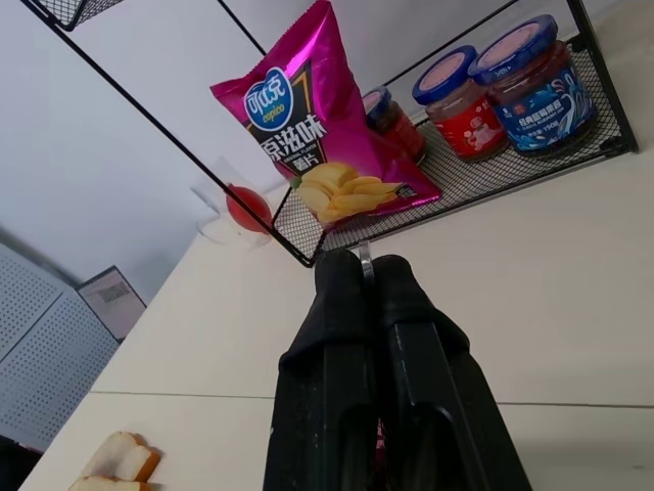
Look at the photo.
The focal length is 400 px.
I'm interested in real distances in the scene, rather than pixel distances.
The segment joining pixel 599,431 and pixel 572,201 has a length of 0.153 m.
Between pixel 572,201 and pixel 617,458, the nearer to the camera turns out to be pixel 617,458.
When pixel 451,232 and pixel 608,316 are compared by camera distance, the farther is pixel 451,232.
